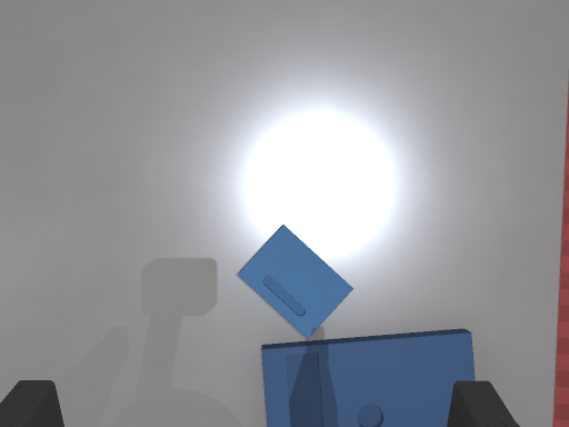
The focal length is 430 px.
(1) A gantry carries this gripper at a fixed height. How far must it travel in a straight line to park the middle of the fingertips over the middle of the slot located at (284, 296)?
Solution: About 1.2 cm
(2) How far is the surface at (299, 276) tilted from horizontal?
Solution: About 0 degrees
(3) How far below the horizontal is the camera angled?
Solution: About 89 degrees
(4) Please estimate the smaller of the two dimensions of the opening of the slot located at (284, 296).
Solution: About 0.7 cm
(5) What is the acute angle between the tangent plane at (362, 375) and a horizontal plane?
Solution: About 0 degrees
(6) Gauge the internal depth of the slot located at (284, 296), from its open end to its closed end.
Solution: About 0.4 cm
